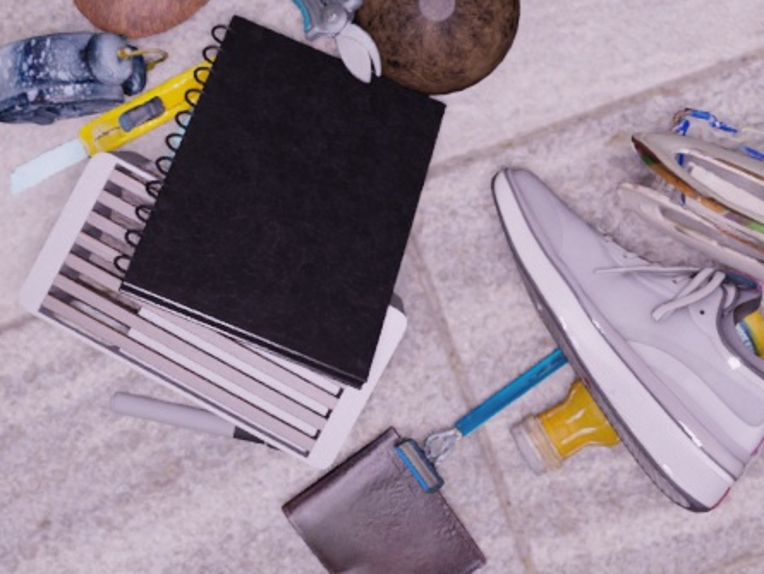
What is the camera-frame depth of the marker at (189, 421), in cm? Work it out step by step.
Edges: (110, 408), (264, 441)
Physical size across the view ≈ 11.1 cm
Size in pixels = sqrt((264 - 110)^2 + (441 - 408)^2) = 157 px
Focal length ≈ 1580 px
Depth = focal length * physical size / size in pixels = 1580 * 11.1 / 157 = 111.7 cm
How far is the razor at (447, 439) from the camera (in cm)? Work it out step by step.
Edges: (418, 485), (558, 348)
Physical size across the view ≈ 13.7 cm
Size in pixels = sqrt((558 - 418)^2 + (485 - 348)^2) = 196 px
Depth = focal length * physical size / size in pixels = 1580 * 13.7 / 196 = 110.4 cm
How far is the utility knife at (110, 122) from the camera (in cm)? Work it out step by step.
Edges: (9, 184), (206, 80)
Physical size across the view ≈ 15.7 cm
Size in pixels = sqrt((206 - 9)^2 + (184 - 80)^2) = 223 px
Depth = focal length * physical size / size in pixels = 1580 * 15.7 / 223 = 111.2 cm
